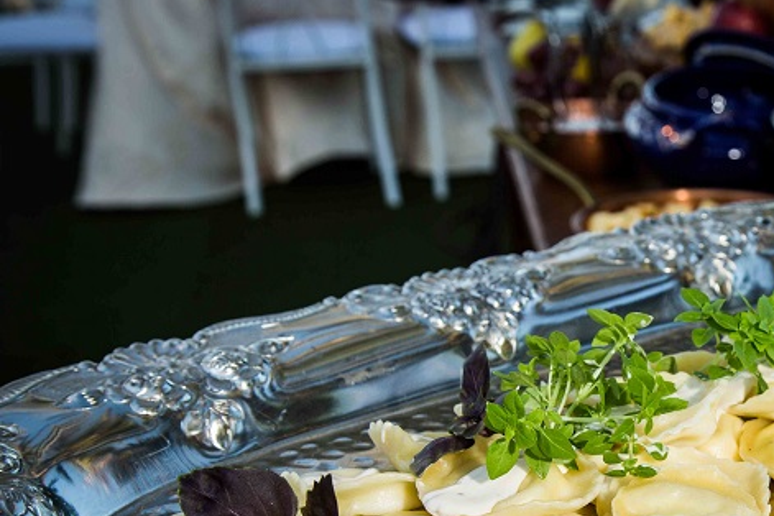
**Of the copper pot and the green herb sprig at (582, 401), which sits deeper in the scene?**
the copper pot

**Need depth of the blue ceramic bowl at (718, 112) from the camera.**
1.363 m

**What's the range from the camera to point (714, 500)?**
0.803 m

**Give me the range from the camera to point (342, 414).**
0.933 m

